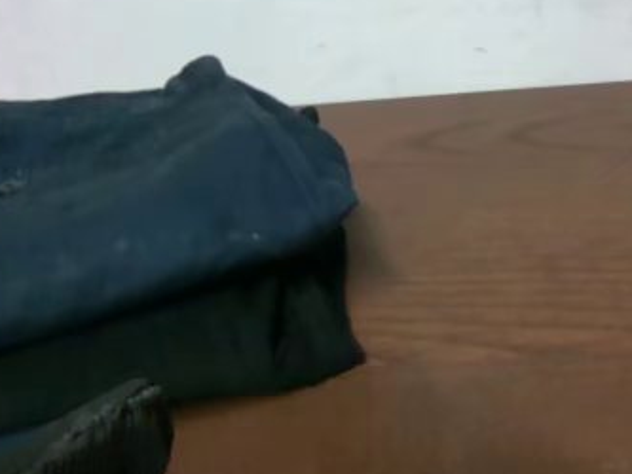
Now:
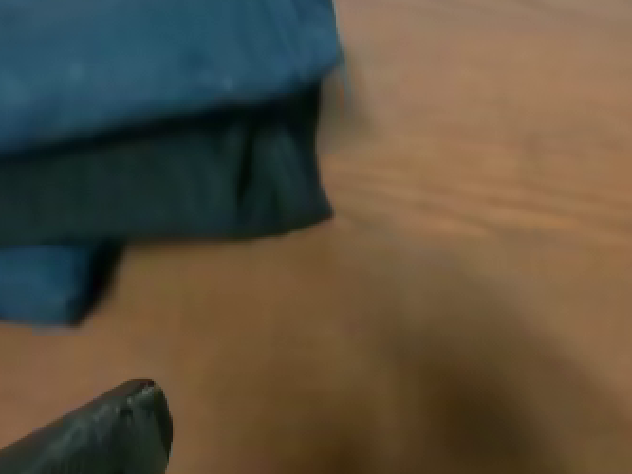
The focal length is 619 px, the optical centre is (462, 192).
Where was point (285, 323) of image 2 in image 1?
[325, 470]
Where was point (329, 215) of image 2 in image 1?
[362, 358]
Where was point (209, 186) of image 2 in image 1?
[244, 339]
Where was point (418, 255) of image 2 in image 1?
[451, 385]
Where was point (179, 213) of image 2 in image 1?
[216, 367]
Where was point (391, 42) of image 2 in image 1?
[407, 195]
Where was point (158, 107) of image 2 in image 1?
[194, 267]
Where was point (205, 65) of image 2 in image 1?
[234, 224]
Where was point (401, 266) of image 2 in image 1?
[435, 398]
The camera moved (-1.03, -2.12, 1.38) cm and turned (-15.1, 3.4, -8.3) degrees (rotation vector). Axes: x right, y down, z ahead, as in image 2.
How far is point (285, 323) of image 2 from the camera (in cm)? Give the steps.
In image 1: (325, 470)
Lens distortion: small
Corrected for the turn = (325, 470) rotated by (15.1, -3.4, 8.3) degrees = (272, 271)
Disparity in y = 271 - 323 = -52 px
Pixels from centre = 271 - 192 = 79 px
Depth = (focal length × move down - pixels from centre × move ahead) / disparity = (619 × (-2.12) - 79 × 1.38) / (-52) = (-1312.28 - 109.02) / (-52) = -1421.3 / (-52) = 27.3 cm
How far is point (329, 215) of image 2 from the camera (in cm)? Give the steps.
In image 1: (362, 358)
Lens distortion: small
Corrected for the turn = (362, 358) rotated by (15.1, -3.4, 8.3) degrees = (317, 174)
Disparity in y = 174 - 215 = -41 px
Pixels from centre = 174 - 192 = -18 px
Depth = (focal length × move down - pixels from centre × move ahead) / disparity = (619 × (-2.12) - (-18) × 1.38) / (-41) = (-1312.28 - (-24.84)) / (-41) = -1287.44 / (-41) = 31.4 cm
